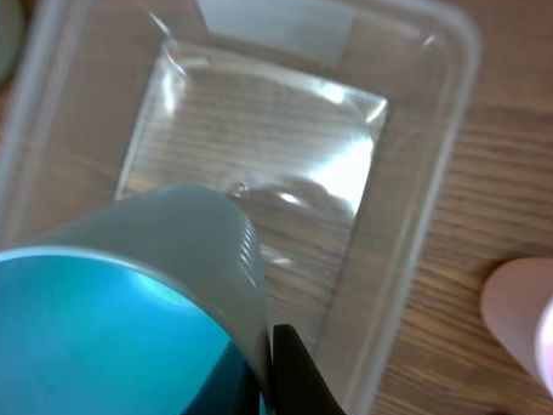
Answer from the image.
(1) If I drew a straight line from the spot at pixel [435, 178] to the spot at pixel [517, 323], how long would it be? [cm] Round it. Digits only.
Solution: 10
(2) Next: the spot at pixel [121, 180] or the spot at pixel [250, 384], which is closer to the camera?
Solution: spot at pixel [250, 384]
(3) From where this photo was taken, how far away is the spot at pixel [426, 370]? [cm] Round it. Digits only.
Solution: 26
